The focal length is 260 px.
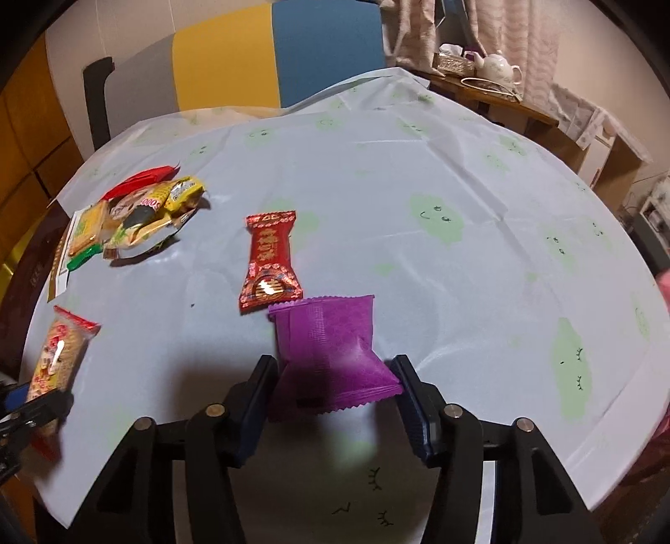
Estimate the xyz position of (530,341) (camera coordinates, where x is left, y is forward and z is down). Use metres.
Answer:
(-0.121, 0.122, 0.030)

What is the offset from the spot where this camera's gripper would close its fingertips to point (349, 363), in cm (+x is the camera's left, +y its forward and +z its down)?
(-0.5, -3.2, -0.9)

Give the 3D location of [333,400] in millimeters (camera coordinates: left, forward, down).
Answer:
(0, 92, 41)

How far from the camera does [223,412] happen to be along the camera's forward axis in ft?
0.235

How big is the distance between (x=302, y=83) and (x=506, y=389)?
37.12 inches

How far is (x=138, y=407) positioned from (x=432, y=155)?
350 millimetres

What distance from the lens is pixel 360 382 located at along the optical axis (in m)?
0.095

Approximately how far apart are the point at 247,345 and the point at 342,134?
28.1 centimetres

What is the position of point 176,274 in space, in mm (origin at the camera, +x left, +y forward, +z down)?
(114, 164, -13)

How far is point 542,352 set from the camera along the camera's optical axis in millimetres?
117

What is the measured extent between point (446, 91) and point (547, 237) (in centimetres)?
76.4

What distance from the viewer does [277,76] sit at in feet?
2.022

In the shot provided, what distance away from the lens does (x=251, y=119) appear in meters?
0.688

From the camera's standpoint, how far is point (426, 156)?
24.9 cm

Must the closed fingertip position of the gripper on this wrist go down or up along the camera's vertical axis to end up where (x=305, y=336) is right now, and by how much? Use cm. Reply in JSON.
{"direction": "up", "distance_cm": 1.9}

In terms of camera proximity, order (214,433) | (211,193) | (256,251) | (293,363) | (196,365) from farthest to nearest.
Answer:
(211,193)
(256,251)
(196,365)
(293,363)
(214,433)

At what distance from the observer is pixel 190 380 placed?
0.389ft

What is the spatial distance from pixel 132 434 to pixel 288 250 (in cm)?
13.1

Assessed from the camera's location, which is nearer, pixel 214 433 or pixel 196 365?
pixel 214 433

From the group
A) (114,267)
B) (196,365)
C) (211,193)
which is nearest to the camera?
(196,365)

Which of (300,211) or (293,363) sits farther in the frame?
(300,211)

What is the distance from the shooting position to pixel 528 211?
0.643 feet

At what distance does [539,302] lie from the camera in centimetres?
13.8

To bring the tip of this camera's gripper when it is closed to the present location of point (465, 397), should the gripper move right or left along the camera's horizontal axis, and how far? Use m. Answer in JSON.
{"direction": "right", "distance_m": 0.065}

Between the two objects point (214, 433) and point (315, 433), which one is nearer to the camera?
point (214, 433)

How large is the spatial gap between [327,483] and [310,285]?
10.9 cm

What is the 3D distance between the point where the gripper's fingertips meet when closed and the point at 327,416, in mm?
29
